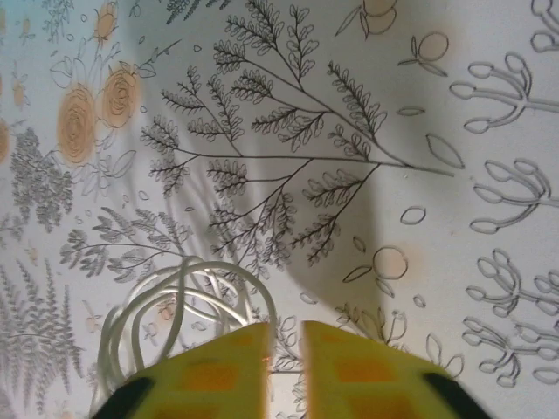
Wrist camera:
[INFO] hand lateral shift for the white coil seen at (x=175, y=292): left 4.3cm
[INFO] fingers to the white coil seen at (x=175, y=292) forward along the approach axis: 3.9cm
